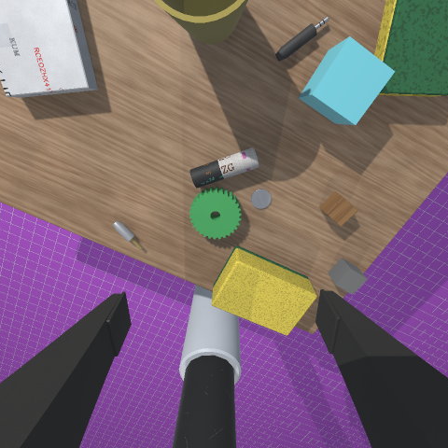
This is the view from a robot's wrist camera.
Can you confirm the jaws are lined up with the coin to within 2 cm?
No.
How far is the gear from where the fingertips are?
From the end effector fingertips to the gear it is 18.3 cm.
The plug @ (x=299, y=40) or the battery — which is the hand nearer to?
Comparing the plug @ (x=299, y=40) with the battery, the fingertips are nearer to the battery.
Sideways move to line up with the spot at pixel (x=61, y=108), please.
The TCP must translate sideways to align with the spot at pixel (x=61, y=108), by 16.3 cm left.
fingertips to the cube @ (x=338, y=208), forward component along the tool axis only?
In the pointing direction, the distance still to close between the jaws and the cube @ (x=338, y=208) is 17.1 cm.
